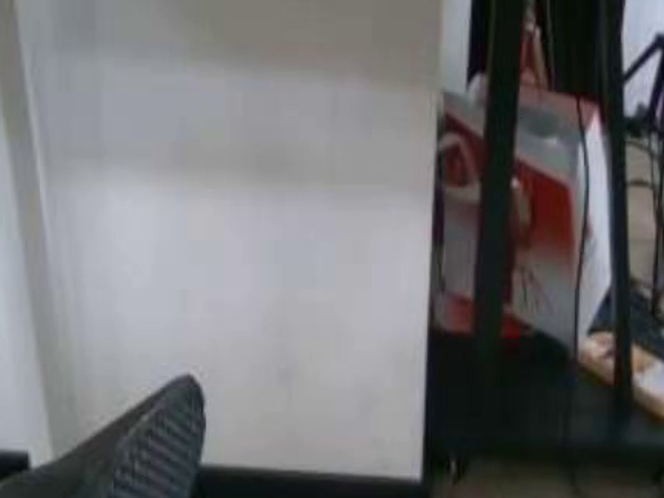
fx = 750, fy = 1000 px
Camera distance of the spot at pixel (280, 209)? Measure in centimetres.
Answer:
87.3
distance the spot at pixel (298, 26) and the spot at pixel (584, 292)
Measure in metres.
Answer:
0.500
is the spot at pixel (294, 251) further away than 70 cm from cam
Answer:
yes
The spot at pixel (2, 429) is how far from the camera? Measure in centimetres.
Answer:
100.0
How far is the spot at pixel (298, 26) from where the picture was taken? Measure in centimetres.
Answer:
82.0
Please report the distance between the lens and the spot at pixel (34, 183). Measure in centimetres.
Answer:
83.2
